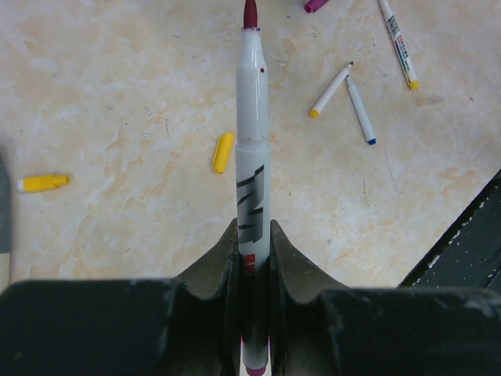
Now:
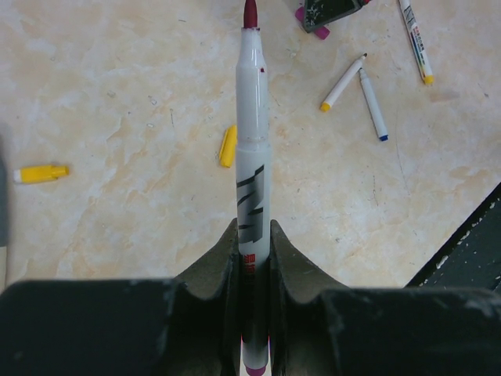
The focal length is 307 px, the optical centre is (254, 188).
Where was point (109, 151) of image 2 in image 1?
[108, 160]
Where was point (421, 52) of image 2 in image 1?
[405, 59]
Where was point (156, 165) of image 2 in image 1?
[152, 173]
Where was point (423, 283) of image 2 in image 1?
[415, 282]
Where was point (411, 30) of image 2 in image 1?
[395, 39]
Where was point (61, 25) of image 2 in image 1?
[62, 44]
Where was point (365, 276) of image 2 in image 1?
[358, 277]
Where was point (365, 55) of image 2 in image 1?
[351, 63]
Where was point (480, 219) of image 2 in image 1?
[470, 219]
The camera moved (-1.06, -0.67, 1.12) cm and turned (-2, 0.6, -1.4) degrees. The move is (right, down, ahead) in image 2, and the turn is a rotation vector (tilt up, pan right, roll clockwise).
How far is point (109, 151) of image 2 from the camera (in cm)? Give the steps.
In image 1: (108, 160)
Lens distortion: small
Without the rotation = (108, 160) rotated by (2, -0.6, 1.4) degrees = (104, 145)
Parallax in y = 145 − 151 = -6 px, too small to triangulate
Depth by eye ≈ 28.4 cm
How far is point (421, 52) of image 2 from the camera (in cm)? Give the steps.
In image 1: (405, 59)
Lens distortion: small
Without the rotation = (405, 59) rotated by (2, -0.6, 1.4) degrees = (407, 51)
Parallax in x = 407 − 421 = -14 px
Pixels from centre = 407 − 254 = 153 px
Depth = (focal length × move right − pixels from centre × move ahead) / parallax = (307 × (-1.06) − 153 × 1.12) / (-14) = (-325.42 − 171.36) / (-14) = -496.78 / (-14) = 35.5 cm
